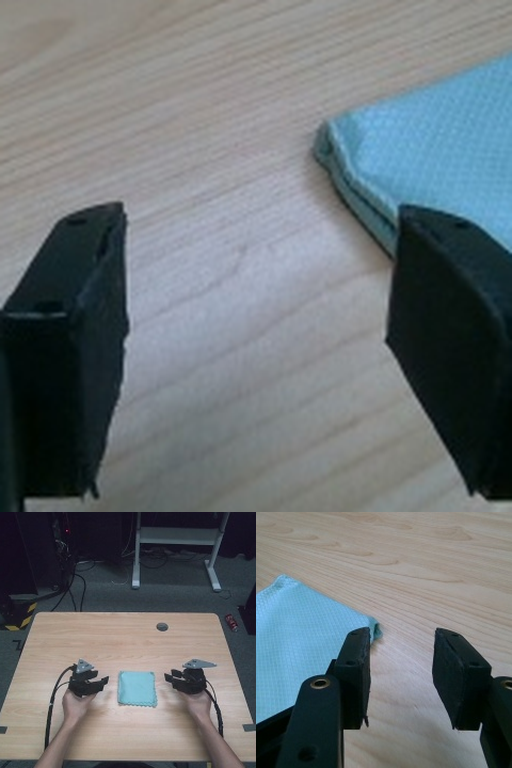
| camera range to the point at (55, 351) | 0.070m |
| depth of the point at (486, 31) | 0.225m |
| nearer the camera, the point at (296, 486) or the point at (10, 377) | the point at (10, 377) |
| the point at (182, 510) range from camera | 0.126m |
